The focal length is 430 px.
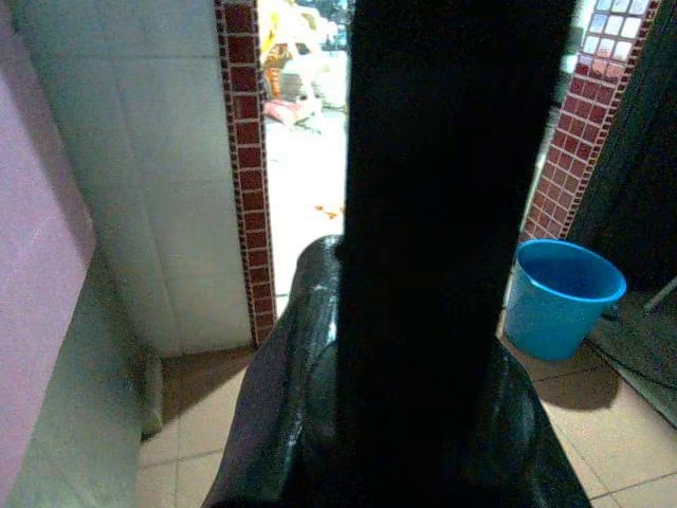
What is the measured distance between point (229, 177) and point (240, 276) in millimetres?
278

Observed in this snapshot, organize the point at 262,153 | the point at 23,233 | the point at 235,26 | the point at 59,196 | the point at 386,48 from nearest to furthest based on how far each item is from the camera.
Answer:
the point at 386,48 < the point at 23,233 < the point at 59,196 < the point at 235,26 < the point at 262,153

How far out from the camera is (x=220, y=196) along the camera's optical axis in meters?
0.96

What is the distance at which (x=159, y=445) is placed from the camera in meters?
0.97

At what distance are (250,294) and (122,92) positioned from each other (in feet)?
1.82

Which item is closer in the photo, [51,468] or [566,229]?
[51,468]

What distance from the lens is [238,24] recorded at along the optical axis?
2.540ft

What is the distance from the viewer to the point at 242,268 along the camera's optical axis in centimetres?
108.7

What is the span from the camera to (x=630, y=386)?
1163 millimetres

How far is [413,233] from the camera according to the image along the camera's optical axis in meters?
0.05

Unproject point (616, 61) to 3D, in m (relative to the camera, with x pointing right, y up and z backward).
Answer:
(0.704, 0.486, -1.086)

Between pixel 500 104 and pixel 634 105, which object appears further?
pixel 634 105

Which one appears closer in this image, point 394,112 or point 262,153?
point 394,112

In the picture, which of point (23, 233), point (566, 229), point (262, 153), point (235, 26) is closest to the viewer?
point (23, 233)

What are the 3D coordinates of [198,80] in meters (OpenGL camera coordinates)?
(-0.268, 0.327, -0.816)

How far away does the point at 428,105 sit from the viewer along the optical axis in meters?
0.05

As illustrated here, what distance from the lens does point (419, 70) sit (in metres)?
0.05

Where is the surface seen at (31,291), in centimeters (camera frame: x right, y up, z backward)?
(-37.4, -4.6, -52.2)

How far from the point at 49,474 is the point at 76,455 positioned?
76 millimetres

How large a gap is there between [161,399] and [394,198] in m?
1.14

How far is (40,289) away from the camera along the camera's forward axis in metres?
0.55

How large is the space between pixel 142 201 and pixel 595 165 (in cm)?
116.7

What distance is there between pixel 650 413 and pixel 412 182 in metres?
1.37
